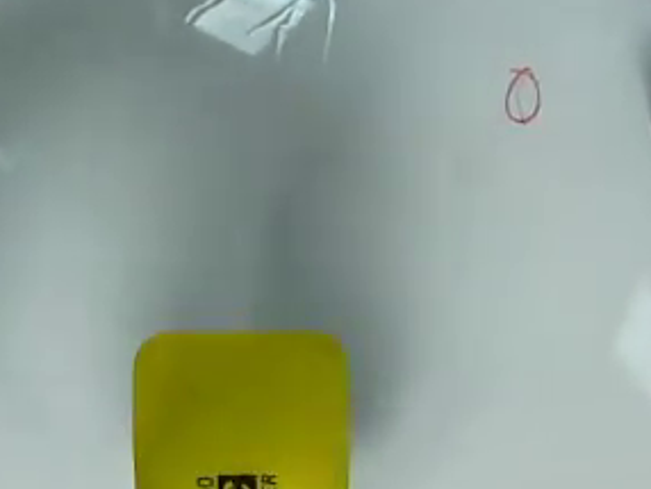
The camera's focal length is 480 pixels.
**Question:** Is the point at x=590, y=396 out past 40 centimetres from the camera?
A. No
B. Yes
**Answer:** A

**Question:** Is the point at x=169, y=315 out past 28 centimetres from the camera?
A. No
B. Yes
**Answer:** A

**Question:** Is the point at x=324, y=62 out past 10 centimetres from the camera?
A. No
B. Yes
**Answer:** B

**Question:** Is the point at x=62, y=69 out past 50 centimetres from the camera?
A. Yes
B. No
**Answer:** B

**Question:** Is the point at x=194, y=403 out past 20 centimetres from the camera?
A. No
B. Yes
**Answer:** A

**Question:** Is the point at x=360, y=85 out past 10 centimetres from the camera?
A. Yes
B. No
**Answer:** A

**Question:** Range to the point at x=128, y=173?
A. 4.5 centimetres
B. 18.8 centimetres
C. 9.2 centimetres
**Answer:** B

**Question:** Length of the straight line joining the point at x=324, y=62 and the point at x=360, y=85?
A. 4.1 centimetres
B. 8.4 centimetres
C. 2.0 centimetres
D. 1.0 centimetres
**Answer:** C

